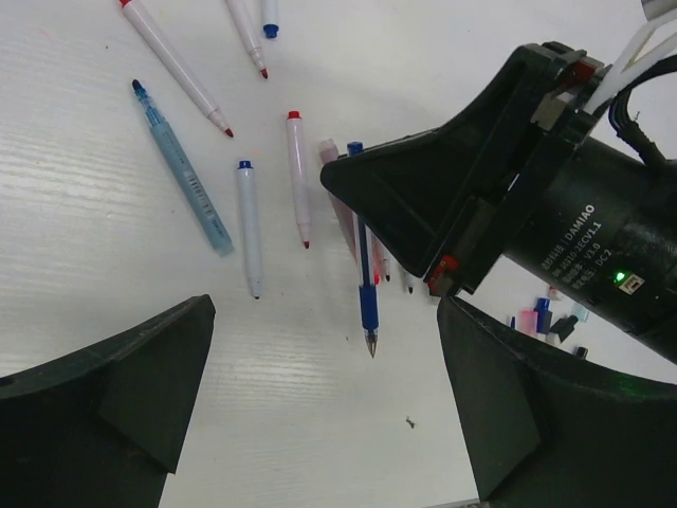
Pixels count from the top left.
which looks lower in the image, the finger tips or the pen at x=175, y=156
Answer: The finger tips
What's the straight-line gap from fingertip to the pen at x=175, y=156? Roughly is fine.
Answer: About 14 cm
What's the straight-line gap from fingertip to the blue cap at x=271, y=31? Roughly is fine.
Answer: About 19 cm
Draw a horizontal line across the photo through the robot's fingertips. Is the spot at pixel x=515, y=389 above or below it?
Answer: Below
